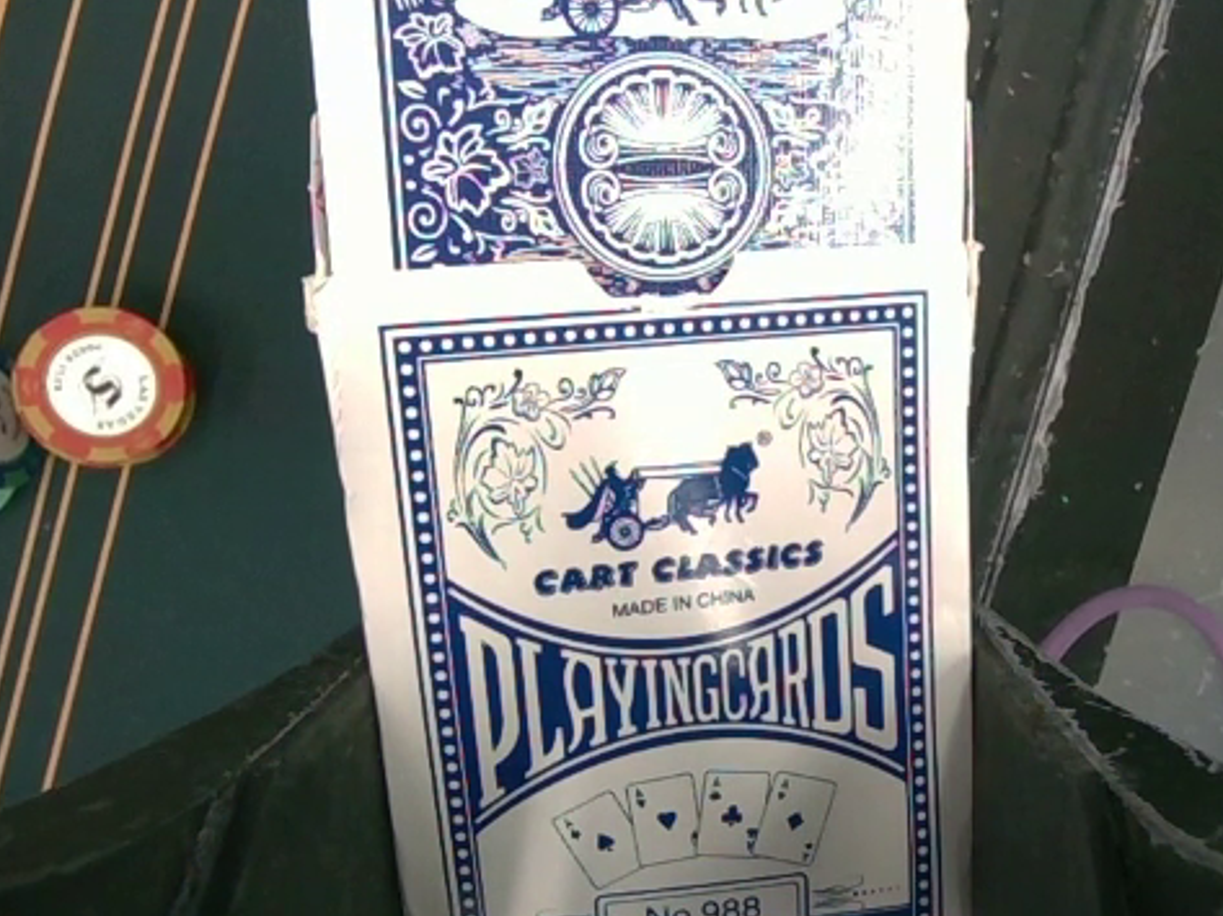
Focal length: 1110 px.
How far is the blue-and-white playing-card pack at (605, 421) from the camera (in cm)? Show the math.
Physical span ≈ 6.2 cm
Edges: (337, 426), (965, 416)
Apparent span = √((965 − 337)² + (426 − 416)²) = 628 px
Distance from the camera = focal length × physical span ÷ apparent span = 1110 × 6.2 ÷ 628 = 11.0 cm
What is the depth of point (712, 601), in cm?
11.2
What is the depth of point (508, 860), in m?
0.069
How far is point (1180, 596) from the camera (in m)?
0.378
